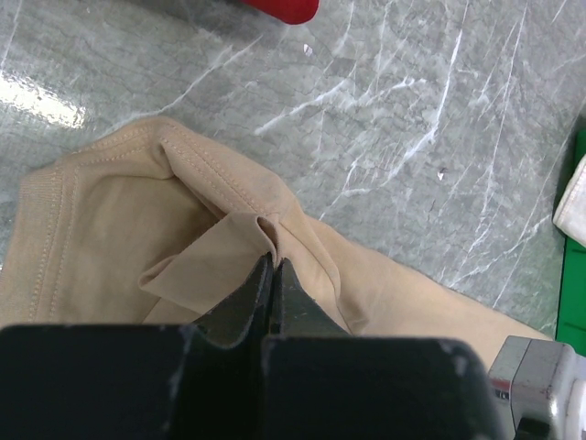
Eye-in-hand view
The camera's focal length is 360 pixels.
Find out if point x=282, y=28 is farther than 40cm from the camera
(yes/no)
no

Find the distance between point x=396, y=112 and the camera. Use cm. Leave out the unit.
28.6

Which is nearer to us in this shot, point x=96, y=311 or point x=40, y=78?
point x=40, y=78

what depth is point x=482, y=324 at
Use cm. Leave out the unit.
40.6

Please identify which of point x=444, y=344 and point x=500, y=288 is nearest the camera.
point x=444, y=344

